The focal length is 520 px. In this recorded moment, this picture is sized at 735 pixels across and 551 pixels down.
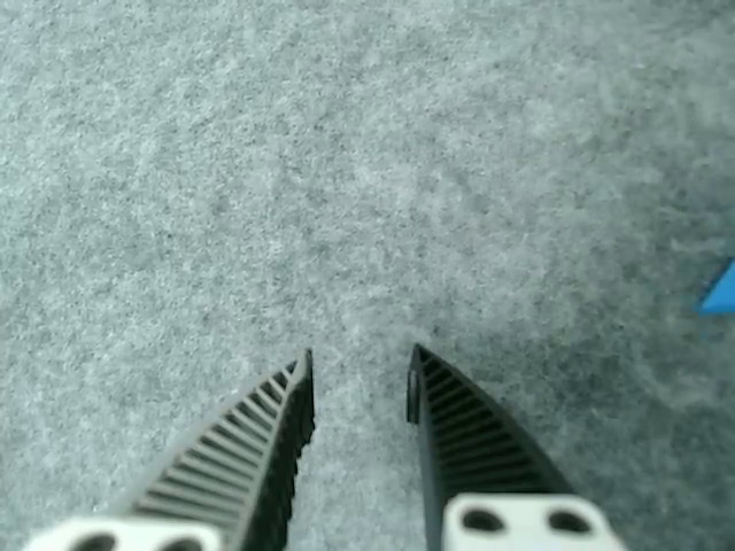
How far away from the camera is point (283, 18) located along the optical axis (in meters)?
0.185

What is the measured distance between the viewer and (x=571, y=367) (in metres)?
0.132

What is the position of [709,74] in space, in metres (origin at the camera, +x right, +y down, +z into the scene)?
(0.090, -0.052, 0.137)

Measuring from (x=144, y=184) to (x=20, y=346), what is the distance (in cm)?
7.5

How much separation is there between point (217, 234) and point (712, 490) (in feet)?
0.504

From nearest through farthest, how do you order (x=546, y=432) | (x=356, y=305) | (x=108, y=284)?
(x=546, y=432), (x=356, y=305), (x=108, y=284)

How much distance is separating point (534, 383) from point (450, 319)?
27 millimetres

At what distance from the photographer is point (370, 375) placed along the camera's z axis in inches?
5.80

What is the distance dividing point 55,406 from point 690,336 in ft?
0.638

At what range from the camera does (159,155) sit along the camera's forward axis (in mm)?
189

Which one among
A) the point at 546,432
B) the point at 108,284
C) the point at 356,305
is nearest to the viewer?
the point at 546,432

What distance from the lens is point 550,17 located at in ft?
0.503

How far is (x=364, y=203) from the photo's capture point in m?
0.159

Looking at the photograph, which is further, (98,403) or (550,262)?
(98,403)

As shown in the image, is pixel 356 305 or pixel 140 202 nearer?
pixel 356 305

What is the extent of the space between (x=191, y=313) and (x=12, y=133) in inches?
4.95

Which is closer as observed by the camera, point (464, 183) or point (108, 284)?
point (464, 183)

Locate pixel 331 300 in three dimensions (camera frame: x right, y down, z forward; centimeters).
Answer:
(-1.1, 0.8, 15.6)

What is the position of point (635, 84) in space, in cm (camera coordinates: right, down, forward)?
(7.3, -5.1, 14.2)

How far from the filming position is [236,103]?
184mm

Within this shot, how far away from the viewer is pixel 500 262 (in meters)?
0.143

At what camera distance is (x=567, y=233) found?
0.139 metres

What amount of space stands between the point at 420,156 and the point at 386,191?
0.57 inches
